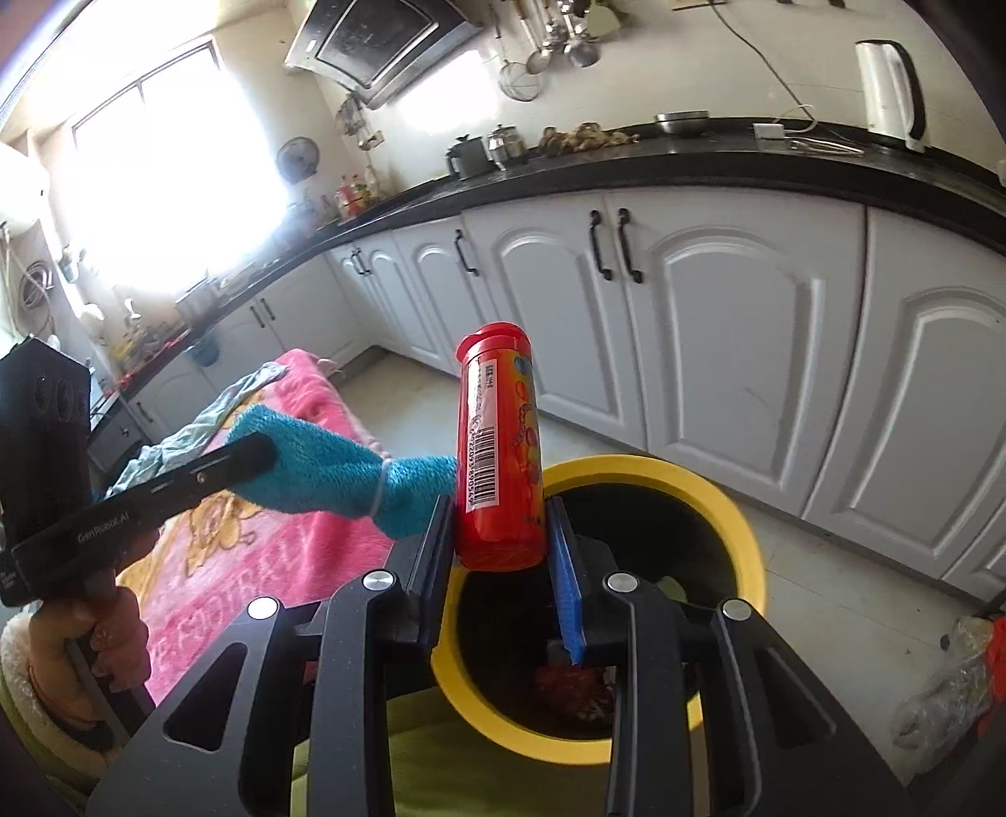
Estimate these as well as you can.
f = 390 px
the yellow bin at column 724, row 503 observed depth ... 0.27 m.
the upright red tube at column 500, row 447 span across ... 0.03 m.
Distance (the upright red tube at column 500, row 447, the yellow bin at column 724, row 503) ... 0.25 m.
